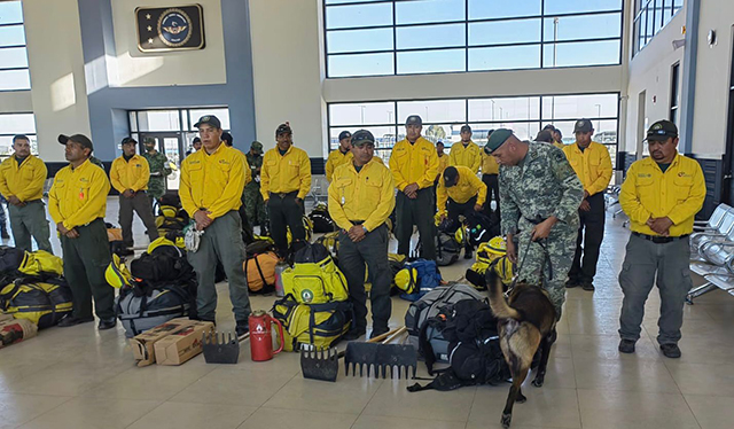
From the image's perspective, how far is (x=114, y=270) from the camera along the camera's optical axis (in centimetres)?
413

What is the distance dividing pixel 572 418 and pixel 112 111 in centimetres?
1636

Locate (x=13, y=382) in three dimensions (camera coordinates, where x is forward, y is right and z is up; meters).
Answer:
(3.36, -2.35, -1.12)

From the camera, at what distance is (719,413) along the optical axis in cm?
267

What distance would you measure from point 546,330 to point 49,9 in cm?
1836

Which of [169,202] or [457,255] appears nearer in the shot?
[457,255]

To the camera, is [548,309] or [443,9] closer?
[548,309]

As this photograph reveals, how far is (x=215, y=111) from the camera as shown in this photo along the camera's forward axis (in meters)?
15.9

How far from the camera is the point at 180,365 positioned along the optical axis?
3551 millimetres

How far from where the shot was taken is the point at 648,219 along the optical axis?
3338 millimetres

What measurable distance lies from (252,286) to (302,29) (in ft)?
36.0

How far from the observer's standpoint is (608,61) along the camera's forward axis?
45.0 ft

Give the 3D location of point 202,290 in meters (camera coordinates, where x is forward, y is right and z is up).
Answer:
(4.16, -1.36, -0.63)

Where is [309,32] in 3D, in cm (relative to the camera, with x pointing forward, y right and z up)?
(1440, -165, 519)

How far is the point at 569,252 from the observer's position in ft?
10.4

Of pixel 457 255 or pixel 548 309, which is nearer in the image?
pixel 548 309

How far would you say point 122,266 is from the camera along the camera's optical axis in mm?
4230

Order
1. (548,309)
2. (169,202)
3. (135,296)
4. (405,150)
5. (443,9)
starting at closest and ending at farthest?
(548,309), (135,296), (405,150), (169,202), (443,9)

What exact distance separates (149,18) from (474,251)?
43.6 feet

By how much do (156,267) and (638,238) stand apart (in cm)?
373

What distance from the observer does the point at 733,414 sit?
265 centimetres

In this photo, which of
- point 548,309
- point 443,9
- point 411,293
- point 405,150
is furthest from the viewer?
point 443,9

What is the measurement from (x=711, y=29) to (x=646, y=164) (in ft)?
15.3
